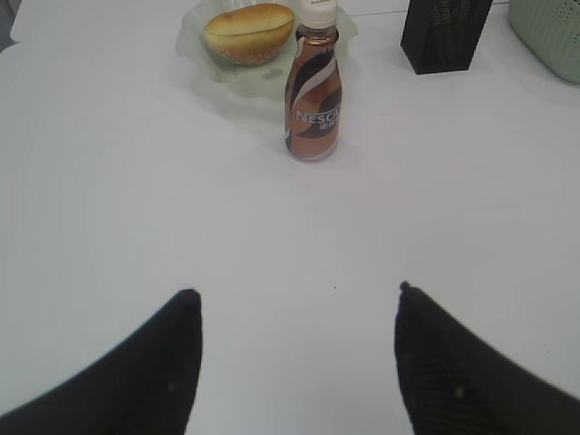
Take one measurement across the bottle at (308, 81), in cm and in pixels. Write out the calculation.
Actual size ≈ 5.0 cm
Opposite edges: (287, 81), (340, 81)
Apparent size = 340 - 287 = 53 px
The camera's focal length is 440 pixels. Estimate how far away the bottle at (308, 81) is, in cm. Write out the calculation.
Depth = focal length × actual size / apparent size = 440 × 5.0 / 53 = 41.5 cm
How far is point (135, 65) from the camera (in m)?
0.596
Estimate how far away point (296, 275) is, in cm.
39.6
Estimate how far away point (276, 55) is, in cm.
59.2
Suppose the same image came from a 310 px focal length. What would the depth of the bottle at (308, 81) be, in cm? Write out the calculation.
Depth = focal length × actual size / apparent size = 310 × 5.0 / 53 = 29.2 cm
